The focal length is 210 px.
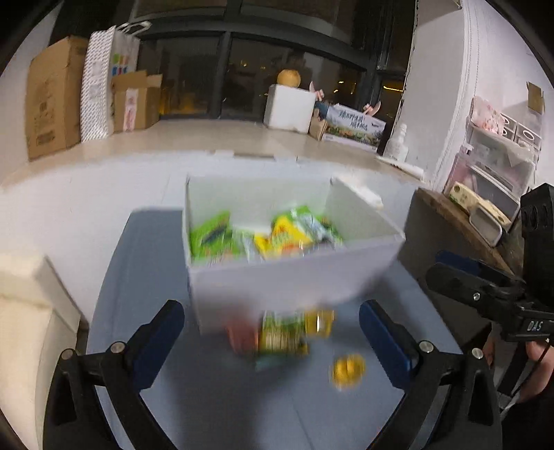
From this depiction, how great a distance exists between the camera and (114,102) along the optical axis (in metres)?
0.446

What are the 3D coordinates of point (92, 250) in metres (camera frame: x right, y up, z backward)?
(-0.496, -0.031, -0.429)

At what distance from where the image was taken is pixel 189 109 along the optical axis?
0.754 meters

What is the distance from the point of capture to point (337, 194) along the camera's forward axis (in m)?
0.411

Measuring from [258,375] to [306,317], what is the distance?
0.094 meters

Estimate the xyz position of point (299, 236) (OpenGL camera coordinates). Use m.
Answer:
(0.046, 0.006, -0.371)

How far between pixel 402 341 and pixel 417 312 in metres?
0.333

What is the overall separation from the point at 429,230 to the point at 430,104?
0.565 meters

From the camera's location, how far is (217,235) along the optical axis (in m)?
0.319

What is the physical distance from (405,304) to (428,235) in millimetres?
717

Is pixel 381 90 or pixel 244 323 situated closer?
pixel 244 323

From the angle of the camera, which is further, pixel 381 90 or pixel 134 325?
pixel 381 90

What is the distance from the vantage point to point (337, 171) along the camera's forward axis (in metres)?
0.495

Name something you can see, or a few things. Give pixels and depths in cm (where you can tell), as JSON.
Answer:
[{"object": "yellow jelly cup", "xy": [319, 321], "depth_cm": 25.3}, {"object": "white box", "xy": [295, 286], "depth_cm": 23.1}, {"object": "foam box", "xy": [289, 106], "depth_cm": 68.8}, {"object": "red jelly cup", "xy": [240, 336], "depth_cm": 21.9}, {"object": "wooden shelf", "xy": [461, 228]}, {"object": "green snack packet", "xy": [282, 334], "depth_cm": 22.4}]

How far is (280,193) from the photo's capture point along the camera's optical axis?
393mm

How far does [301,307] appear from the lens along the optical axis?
10.78 inches

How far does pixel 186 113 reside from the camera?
29.96 inches

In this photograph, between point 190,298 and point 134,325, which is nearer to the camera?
point 134,325
